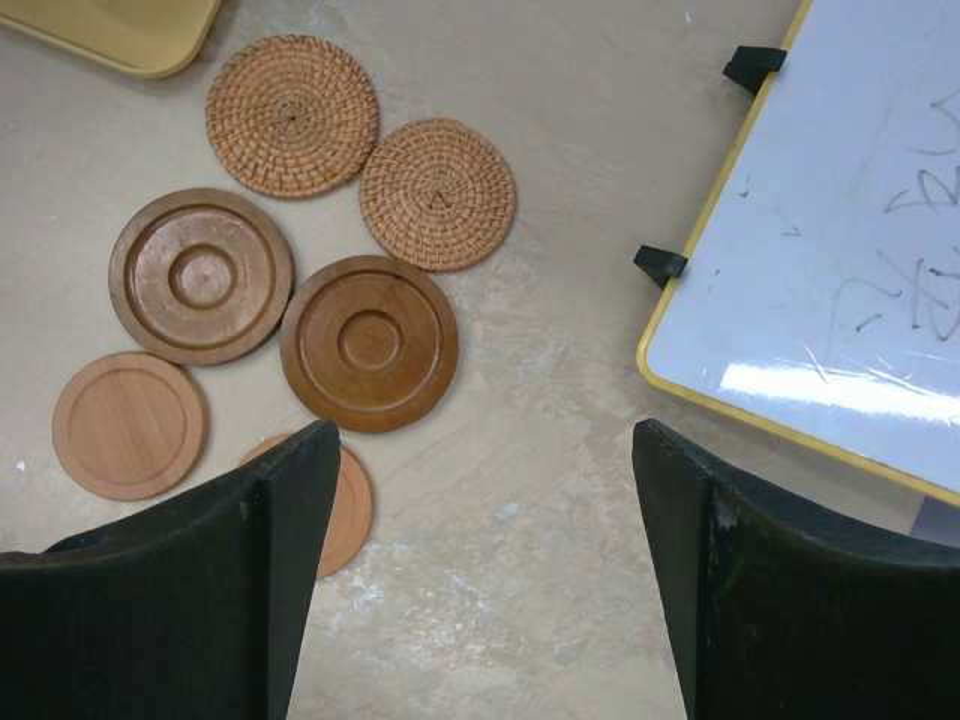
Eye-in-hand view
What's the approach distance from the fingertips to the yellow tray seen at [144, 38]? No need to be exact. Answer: 31 centimetres
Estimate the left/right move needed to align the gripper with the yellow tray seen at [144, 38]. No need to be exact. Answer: 22 centimetres to the left
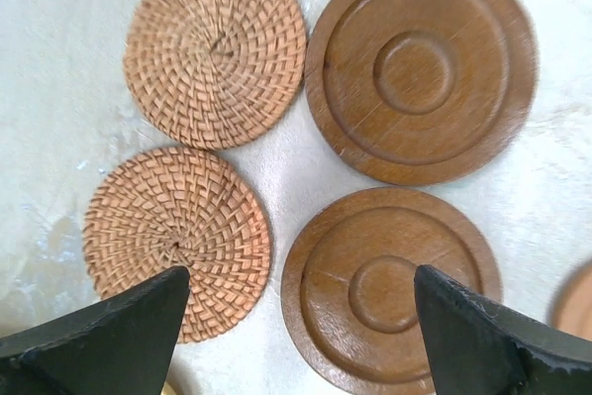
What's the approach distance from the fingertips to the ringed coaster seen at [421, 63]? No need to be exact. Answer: 10 centimetres
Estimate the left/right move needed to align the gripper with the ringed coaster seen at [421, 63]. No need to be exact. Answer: 6 centimetres to the right
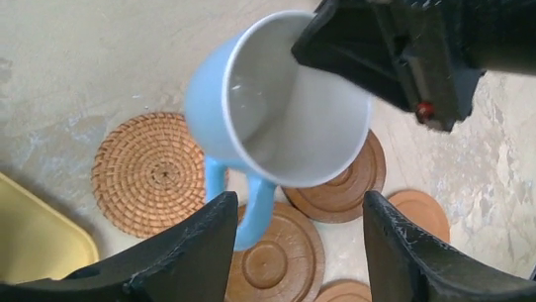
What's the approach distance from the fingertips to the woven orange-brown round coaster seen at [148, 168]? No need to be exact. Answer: 12 centimetres
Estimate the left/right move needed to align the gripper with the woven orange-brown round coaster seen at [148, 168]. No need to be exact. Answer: 14 centimetres to the left
